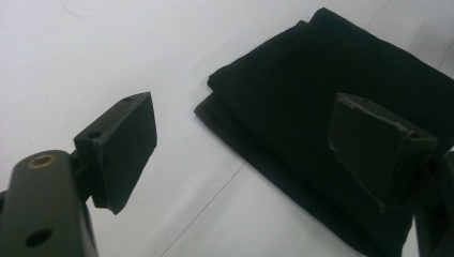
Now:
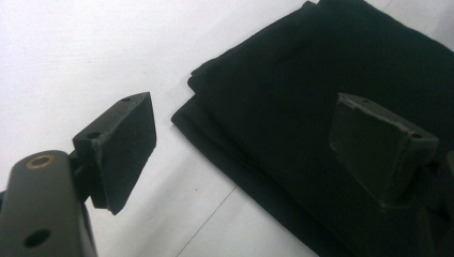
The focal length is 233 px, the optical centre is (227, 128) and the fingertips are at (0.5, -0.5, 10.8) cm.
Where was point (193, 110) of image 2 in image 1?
[211, 104]
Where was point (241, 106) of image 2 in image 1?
[249, 100]
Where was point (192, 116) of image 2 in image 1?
[211, 108]
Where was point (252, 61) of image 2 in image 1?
[256, 66]
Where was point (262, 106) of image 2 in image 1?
[266, 101]
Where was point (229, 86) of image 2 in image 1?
[239, 85]
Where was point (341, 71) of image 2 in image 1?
[329, 73]
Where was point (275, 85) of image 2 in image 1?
[276, 84]
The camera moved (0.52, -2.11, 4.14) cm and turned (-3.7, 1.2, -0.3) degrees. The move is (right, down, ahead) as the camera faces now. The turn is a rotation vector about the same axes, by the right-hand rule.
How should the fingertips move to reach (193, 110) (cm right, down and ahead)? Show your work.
In image 1: (211, 104)
Lens distortion: small
With the camera's turn undone = (211, 104) rotated by (3.7, -1.2, 0.3) degrees = (206, 89)
Parallax in y = 89 − 110 = -21 px
Pixels from centre = 89 − 128 = -39 px
Depth = (focal length × move down − pixels from centre × move ahead) / parallax = (233 × (-2.11) − (-39) × 4.14) / (-21) = (-491.63 − (-161.46)) / (-21) = -330.17 / (-21) = 15.7 cm
Right of the camera = (x − centre x) × depth / focal length = (193 − 227) × 15.7 / 233 = -2.3 cm
Down from the camera = (y − centre y) × depth / focal length = (110 − 128) × 15.7 / 233 = -1.2 cm
Offset = (right, down, depth) − fingertips = (-2.3, -1.2, 15.7) − (0.5, -0.5, 10.8) = (-2.8, -0.7, 4.9) cm
Would the fingertips close on that exact spot? no
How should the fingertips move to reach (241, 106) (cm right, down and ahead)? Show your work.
In image 1: (249, 100)
Lens distortion: small
With the camera's turn undone = (249, 100) rotated by (3.7, -1.2, 0.3) degrees = (244, 85)
Parallax in y = 85 − 106 = -21 px
Pixels from centre = 85 − 128 = -43 px
Depth = (focal length × move down − pixels from centre × move ahead) / parallax = (233 × (-2.11) − (-43) × 4.14) / (-21) = (-491.63 − (-178.02)) / (-21) = -313.61 / (-21) = 14.9 cm
Right of the camera = (x − centre x) × depth / focal length = (241 − 227) × 14.9 / 233 = 0.9 cm
Down from the camera = (y − centre y) × depth / focal length = (106 − 128) × 14.9 / 233 = -1.4 cm
Offset = (right, down, depth) − fingertips = (0.9, -1.4, 14.9) − (0.5, -0.5, 10.8) = (0.4, -0.9, 4.1) cm
Would the fingertips close on that exact spot? no
